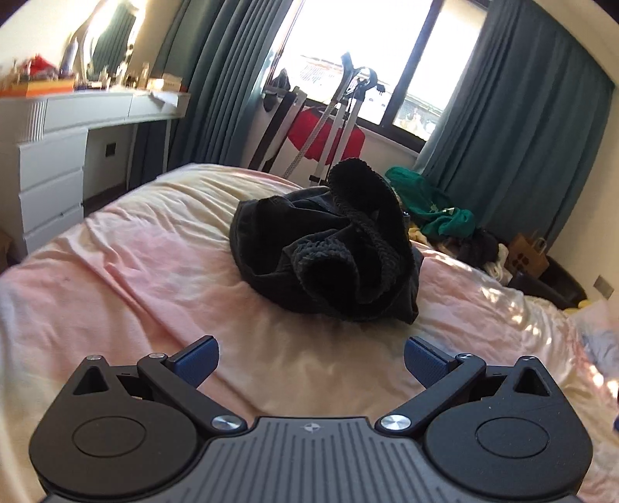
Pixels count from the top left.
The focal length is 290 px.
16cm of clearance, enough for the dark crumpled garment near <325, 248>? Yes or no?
no

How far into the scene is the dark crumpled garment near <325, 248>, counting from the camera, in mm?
303mm

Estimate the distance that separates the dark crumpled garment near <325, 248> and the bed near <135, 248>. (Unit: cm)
23.4cm

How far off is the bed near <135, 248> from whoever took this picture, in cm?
31.4cm

